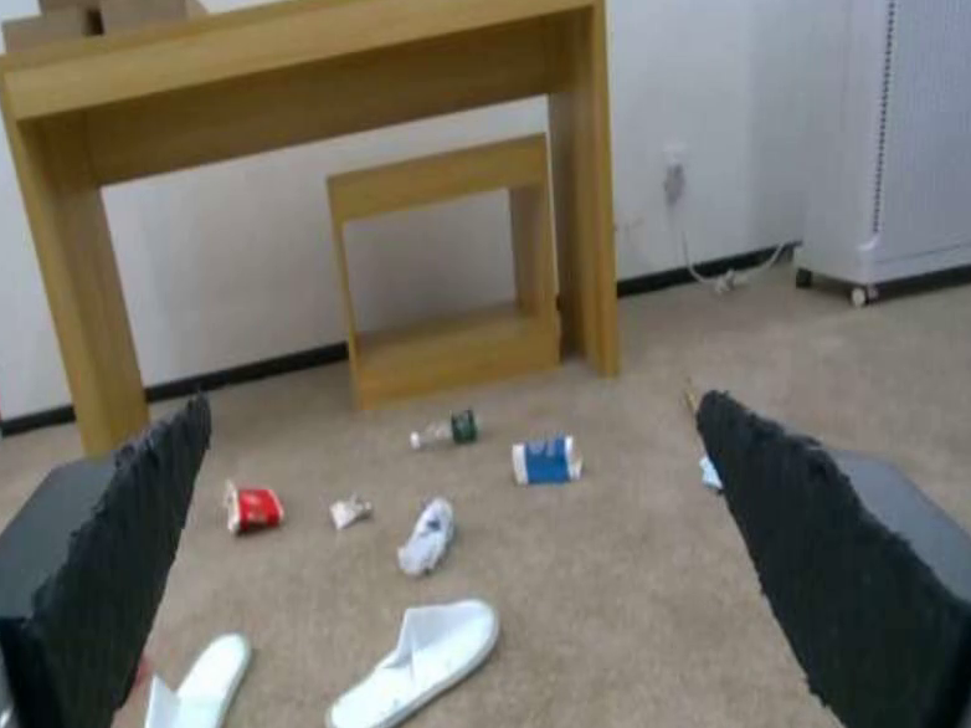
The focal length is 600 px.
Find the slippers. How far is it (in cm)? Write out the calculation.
Position in the image: (415, 666)
Endpoints: (325, 721), (491, 605)
Apparent size = √((491 - 325)² + (721 - 605)²) = 203 px
Real size ≈ 25.0 cm
Distance = focal length · real size / apparent size = 600 · 25.0 / 203 = 73.9 cm
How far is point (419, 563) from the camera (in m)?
0.956
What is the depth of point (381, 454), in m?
1.379
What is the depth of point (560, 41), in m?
1.539
